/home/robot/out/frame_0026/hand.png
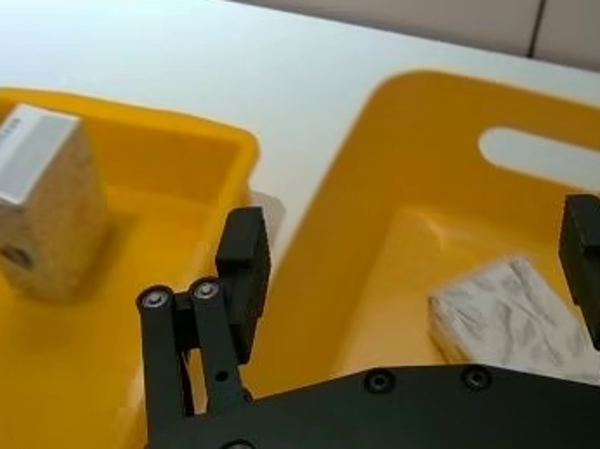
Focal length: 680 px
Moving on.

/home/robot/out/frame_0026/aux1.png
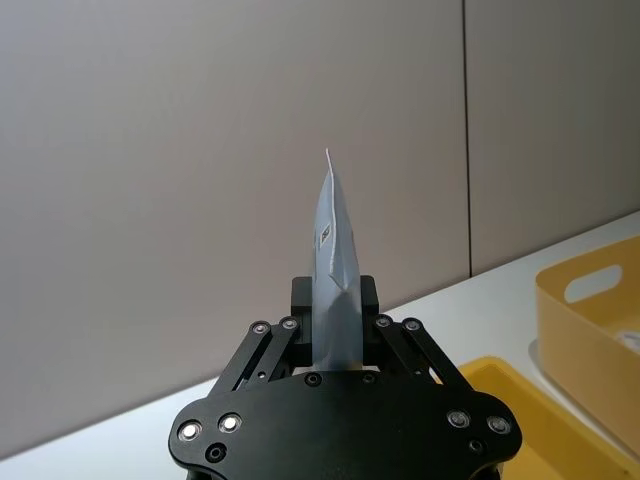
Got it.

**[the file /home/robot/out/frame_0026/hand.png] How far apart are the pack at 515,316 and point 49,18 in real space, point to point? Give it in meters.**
roughly 0.480m

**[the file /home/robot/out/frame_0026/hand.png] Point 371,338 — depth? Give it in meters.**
roughly 0.397m

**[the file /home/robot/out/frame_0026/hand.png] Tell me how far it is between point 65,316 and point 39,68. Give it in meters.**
roughly 0.234m

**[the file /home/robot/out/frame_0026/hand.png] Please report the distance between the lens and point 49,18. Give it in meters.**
roughly 0.594m

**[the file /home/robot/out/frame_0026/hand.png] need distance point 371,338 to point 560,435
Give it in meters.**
roughly 0.293m

